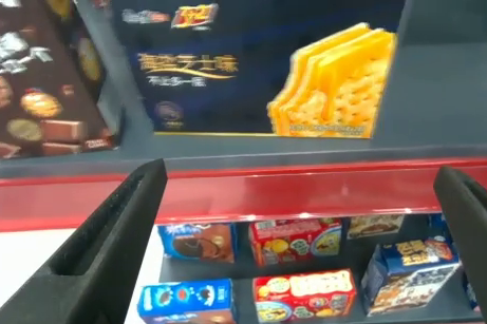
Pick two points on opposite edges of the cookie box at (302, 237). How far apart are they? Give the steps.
Physical span ≈ 14.7 cm
Opposite edges: (251, 244), (340, 233)
Apparent span = sqrt((340 - 251)^2 + (244 - 233)^2) = 90 px
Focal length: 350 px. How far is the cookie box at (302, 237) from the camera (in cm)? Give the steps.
Distance from the camera = focal length * physical span / apparent span = 350 * 14.7 / 90 = 57.2 cm
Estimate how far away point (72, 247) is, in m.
0.08
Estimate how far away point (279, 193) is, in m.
0.24
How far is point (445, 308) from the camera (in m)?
0.55
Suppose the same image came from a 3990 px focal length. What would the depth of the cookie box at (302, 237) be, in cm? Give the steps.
Distance from the camera = focal length * physical span / apparent span = 3990 * 14.7 / 90 = 651.7 cm
